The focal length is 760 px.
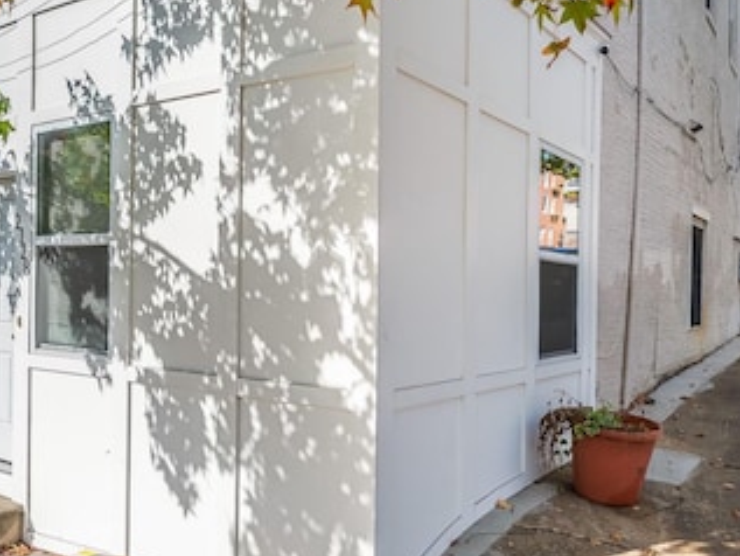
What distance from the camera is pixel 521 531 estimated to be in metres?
5.13

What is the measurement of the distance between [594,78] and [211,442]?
5.14 m

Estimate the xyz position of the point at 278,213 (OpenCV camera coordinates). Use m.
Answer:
(-0.52, -0.36, 4.24)

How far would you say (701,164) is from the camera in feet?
41.4

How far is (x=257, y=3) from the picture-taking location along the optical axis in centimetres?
432

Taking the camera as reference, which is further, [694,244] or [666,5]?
[694,244]

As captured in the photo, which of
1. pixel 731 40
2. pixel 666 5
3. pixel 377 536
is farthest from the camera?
pixel 731 40

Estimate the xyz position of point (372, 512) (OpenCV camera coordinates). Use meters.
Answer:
(-0.01, 1.19, 3.90)

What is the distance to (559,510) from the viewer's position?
18.2 ft

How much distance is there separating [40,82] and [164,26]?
1285 millimetres

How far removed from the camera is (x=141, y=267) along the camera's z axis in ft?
15.5

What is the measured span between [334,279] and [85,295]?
2075 millimetres

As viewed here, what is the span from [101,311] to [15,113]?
178cm

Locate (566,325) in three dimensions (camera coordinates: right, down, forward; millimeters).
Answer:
(1665, 419, 6998)

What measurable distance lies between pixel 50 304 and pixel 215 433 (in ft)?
5.96

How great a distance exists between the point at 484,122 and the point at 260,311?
7.05ft

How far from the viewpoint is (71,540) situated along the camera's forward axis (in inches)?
194

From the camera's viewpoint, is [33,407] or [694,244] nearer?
[33,407]

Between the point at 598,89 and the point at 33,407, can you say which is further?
the point at 598,89

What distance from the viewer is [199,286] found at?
14.7 ft

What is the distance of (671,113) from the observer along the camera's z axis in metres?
10.6

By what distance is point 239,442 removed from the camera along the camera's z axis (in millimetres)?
4301

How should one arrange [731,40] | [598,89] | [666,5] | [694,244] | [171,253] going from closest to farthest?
[171,253], [598,89], [666,5], [694,244], [731,40]
